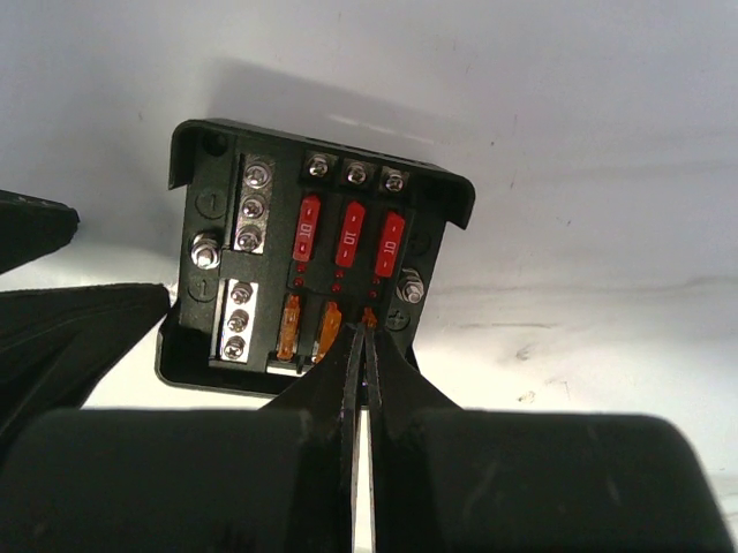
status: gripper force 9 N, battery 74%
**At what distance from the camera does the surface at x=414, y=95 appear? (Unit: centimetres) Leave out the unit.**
15.3

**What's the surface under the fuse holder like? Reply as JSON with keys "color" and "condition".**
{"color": "white", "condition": "marked and smudged"}

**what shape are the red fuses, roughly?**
They're narrow, flat rectangles.

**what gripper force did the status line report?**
9 N

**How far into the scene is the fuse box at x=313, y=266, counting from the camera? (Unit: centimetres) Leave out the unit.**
14.7

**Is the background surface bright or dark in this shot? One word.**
Bright

